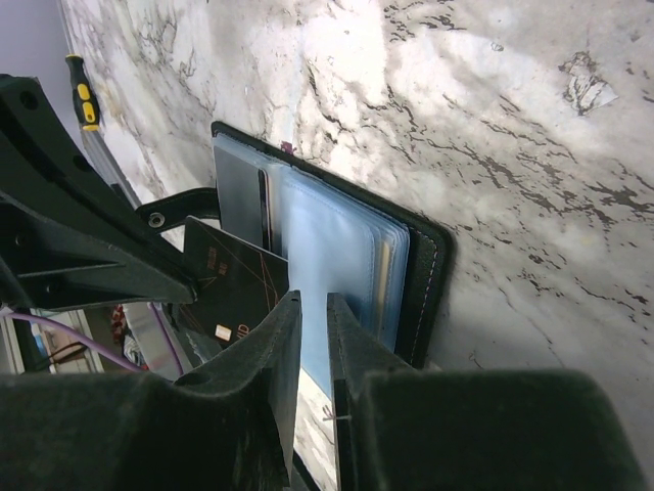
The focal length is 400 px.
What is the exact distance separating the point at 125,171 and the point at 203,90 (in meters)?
0.297

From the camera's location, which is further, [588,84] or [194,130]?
[194,130]

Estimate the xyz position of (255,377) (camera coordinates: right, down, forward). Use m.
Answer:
(-0.013, 0.023, 0.072)

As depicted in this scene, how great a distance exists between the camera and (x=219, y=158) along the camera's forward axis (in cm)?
20.8

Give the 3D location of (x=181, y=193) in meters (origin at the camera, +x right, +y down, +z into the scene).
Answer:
(-0.089, -0.033, 0.239)

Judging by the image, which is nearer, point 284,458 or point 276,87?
point 284,458

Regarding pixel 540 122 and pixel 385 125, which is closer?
pixel 540 122

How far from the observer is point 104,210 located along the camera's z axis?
186mm

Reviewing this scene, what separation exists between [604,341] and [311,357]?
4.86 inches

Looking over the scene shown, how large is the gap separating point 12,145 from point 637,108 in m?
0.210

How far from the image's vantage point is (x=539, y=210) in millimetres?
92

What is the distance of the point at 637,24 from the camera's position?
68 millimetres

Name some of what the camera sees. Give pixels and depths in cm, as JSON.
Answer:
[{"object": "black cover", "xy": [429, 268], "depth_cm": 11.8}, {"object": "dark credit card", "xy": [233, 281], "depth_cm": 19.5}, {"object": "yellow-handled screwdriver", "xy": [83, 92], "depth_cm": 46.4}]

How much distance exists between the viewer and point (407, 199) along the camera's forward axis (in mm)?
124

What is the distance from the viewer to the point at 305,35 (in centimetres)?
13.9

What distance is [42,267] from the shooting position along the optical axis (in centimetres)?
18.7

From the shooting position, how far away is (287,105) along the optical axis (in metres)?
0.160

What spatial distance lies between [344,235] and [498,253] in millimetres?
50
